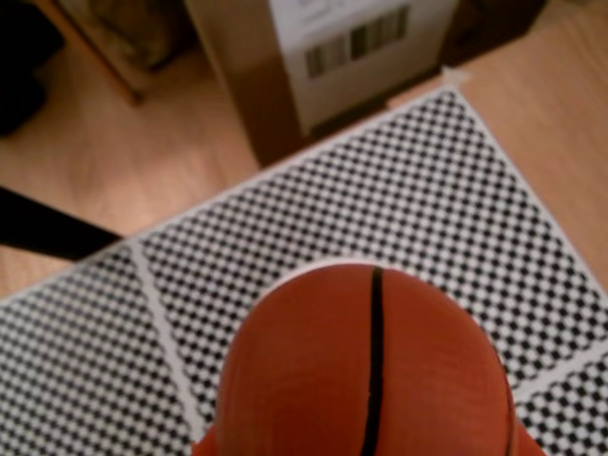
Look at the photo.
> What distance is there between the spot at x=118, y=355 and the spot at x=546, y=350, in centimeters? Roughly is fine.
I get 29 cm.
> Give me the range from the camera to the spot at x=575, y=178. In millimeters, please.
It's 238 mm away.
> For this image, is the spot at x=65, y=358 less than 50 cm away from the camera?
Yes
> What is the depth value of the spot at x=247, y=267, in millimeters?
That's 239 mm.
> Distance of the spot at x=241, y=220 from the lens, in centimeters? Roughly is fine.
25 cm.
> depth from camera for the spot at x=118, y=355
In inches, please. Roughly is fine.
The camera is 9 in from the spot at x=118, y=355.
